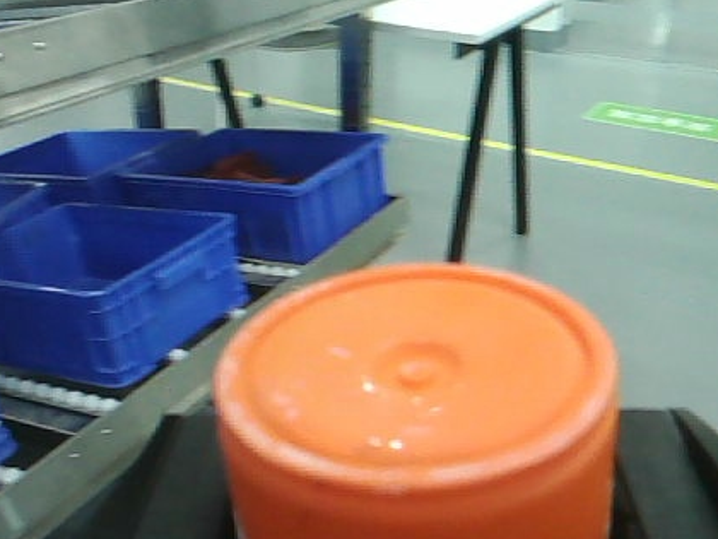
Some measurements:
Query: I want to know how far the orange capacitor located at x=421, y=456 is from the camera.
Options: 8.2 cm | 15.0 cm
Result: 8.2 cm
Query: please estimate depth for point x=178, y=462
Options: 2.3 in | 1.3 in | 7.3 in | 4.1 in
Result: 4.1 in
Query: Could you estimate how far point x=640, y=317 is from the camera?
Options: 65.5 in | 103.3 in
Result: 103.3 in
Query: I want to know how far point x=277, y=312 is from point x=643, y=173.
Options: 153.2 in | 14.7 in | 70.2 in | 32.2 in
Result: 153.2 in
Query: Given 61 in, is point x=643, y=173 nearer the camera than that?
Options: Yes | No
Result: No
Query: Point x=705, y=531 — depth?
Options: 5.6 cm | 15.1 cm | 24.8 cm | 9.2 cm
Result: 9.2 cm
